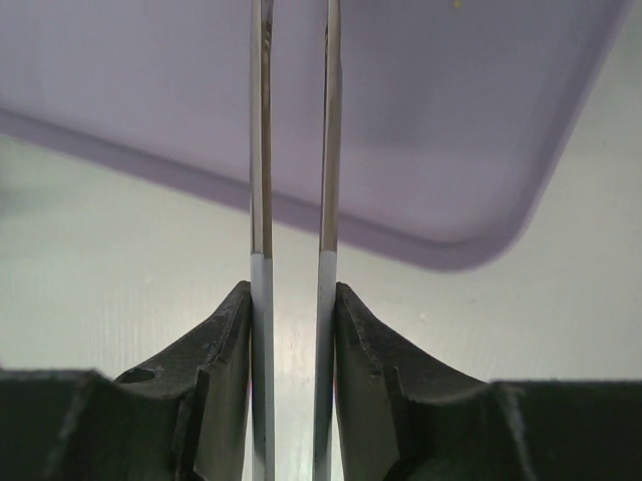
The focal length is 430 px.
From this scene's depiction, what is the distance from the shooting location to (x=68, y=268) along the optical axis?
0.794 feet

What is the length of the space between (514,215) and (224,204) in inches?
5.32

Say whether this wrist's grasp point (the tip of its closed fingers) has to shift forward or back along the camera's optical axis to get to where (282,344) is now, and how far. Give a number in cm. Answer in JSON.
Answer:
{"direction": "forward", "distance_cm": 8.5}

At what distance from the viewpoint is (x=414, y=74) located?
183mm

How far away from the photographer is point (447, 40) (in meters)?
0.177

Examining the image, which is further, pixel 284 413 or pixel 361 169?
pixel 284 413

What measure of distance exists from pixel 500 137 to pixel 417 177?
0.037 m

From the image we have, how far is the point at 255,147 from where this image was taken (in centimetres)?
20.0

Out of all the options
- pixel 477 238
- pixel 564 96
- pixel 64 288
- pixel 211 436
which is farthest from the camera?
pixel 64 288

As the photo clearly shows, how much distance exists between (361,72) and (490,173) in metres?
0.070

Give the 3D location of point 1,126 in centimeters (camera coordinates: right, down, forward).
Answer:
(-17.2, -6.1, 22.2)

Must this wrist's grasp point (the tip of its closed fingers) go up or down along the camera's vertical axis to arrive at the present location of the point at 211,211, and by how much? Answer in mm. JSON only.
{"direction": "up", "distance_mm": 31}

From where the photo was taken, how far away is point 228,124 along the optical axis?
20.1cm

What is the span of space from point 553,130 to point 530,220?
0.127ft

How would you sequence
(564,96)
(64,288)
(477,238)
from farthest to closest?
(64,288)
(477,238)
(564,96)

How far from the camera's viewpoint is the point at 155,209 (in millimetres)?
223

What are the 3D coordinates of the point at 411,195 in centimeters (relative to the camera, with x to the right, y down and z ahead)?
(4.1, -2.0, 19.8)

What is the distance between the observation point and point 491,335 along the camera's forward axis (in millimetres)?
213

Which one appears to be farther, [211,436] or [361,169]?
[361,169]

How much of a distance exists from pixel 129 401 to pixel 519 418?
0.034 m

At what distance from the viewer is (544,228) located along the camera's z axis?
195mm

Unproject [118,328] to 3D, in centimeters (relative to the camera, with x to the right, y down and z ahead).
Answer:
(-11.9, 5.2, 24.8)

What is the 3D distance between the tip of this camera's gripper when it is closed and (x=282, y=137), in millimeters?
82

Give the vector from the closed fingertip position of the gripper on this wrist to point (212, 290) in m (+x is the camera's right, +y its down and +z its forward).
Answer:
(-0.050, 0.010, 0.082)

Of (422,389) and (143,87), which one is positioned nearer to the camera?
(422,389)

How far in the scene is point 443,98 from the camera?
0.184 metres

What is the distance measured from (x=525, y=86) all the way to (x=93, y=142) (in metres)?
0.203
